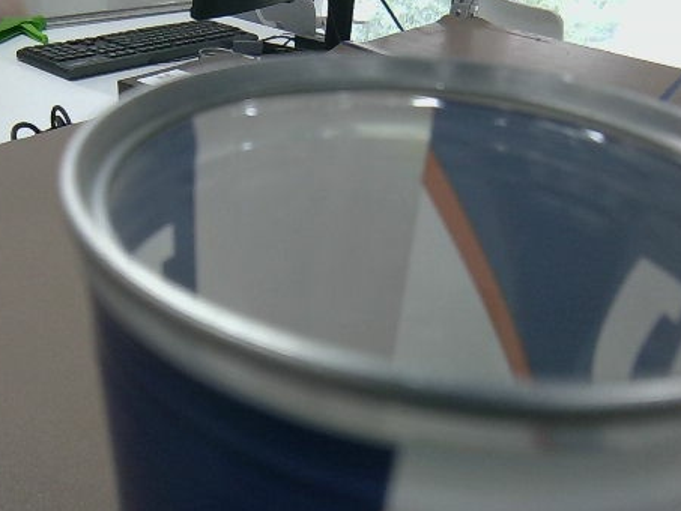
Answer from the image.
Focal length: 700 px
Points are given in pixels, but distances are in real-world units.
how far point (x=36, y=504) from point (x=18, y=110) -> ~30.3 in
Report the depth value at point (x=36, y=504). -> ~10.7 in
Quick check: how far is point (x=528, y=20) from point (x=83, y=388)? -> ~73.7 in
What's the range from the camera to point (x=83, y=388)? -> ~13.2 in
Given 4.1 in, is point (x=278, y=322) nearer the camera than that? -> no
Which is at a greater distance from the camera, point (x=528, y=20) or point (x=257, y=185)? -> point (x=528, y=20)
